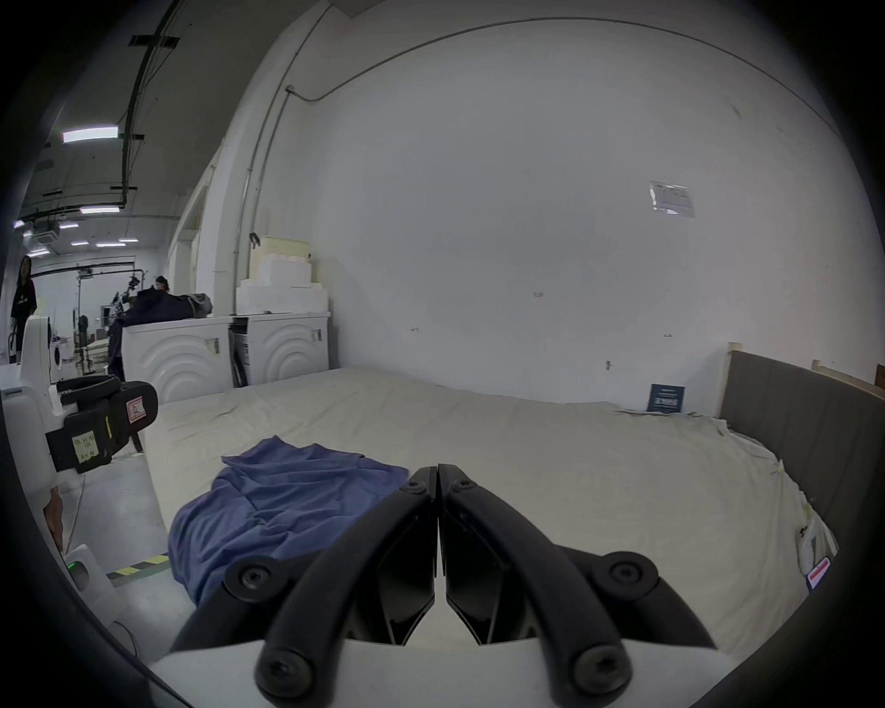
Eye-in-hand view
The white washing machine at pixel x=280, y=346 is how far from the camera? 1252 mm
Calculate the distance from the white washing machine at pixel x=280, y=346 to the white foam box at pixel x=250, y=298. 305 mm
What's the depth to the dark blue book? 882 mm
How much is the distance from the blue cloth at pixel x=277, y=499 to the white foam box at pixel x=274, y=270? 1269 mm
